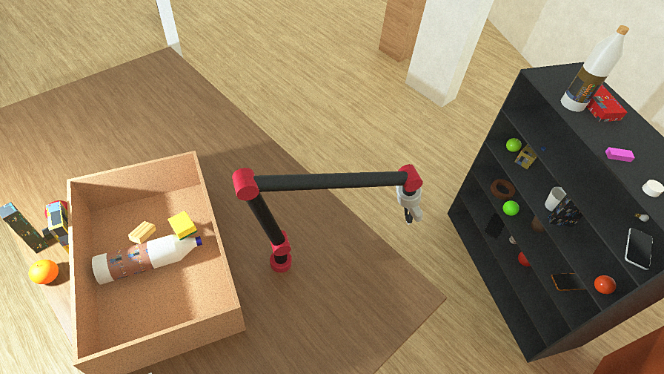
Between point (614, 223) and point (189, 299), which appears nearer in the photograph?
point (189, 299)

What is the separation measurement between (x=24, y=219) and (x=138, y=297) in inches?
15.88

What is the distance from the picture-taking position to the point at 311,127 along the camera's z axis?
284.4 centimetres

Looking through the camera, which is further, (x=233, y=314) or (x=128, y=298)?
(x=128, y=298)

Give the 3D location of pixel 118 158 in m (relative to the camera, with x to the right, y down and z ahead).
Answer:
(-0.827, -0.110, 1.589)

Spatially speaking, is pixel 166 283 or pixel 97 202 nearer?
pixel 166 283

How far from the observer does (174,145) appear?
65.05 inches

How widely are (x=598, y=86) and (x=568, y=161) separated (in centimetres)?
32.5

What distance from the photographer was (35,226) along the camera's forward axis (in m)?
1.377

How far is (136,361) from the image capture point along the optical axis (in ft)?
3.552

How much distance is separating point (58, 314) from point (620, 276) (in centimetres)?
193.7

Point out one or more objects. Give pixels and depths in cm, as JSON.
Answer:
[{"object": "sponge", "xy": [182, 225], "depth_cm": 130.2}, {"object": "box", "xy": [22, 227], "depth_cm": 122.4}, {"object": "bottle", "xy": [141, 257], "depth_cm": 124.5}, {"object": "block", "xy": [141, 232], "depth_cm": 128.2}]

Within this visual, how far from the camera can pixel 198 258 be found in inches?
53.00

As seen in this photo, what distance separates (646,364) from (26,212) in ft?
7.540

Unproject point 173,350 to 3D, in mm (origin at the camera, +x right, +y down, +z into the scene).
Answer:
(-434, 448, 1125)

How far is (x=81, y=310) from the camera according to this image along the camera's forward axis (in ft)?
3.554

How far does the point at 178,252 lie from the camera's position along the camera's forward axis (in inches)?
50.50

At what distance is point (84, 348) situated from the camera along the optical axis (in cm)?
103.2
